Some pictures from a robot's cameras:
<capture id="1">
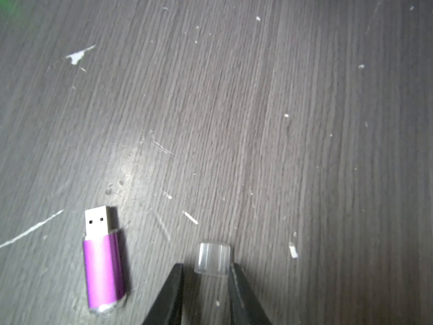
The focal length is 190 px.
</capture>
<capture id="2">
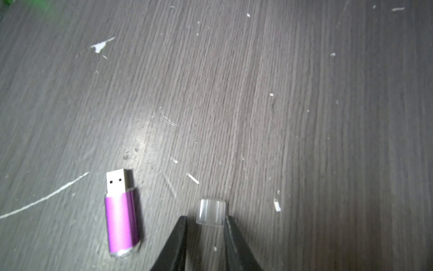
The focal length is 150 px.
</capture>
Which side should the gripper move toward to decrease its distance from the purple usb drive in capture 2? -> Left.
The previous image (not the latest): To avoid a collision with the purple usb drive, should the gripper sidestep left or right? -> Right.
